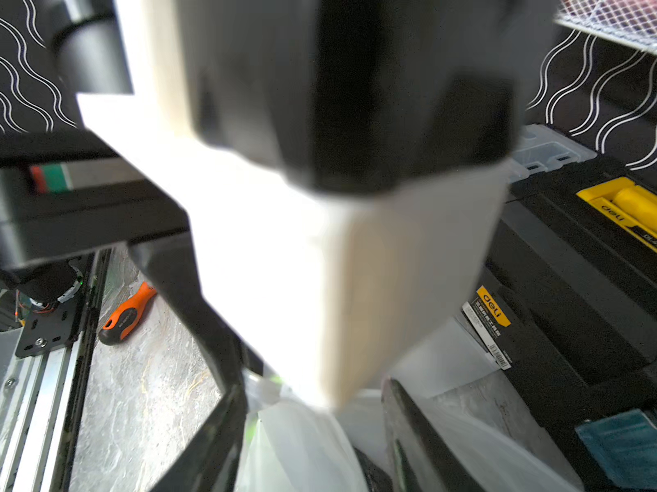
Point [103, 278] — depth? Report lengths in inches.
18
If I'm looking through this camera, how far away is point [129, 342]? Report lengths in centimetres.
39
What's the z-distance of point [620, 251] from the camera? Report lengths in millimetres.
263
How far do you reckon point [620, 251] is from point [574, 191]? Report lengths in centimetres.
8
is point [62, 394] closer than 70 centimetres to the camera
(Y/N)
Y
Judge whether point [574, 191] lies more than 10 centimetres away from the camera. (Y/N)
Y
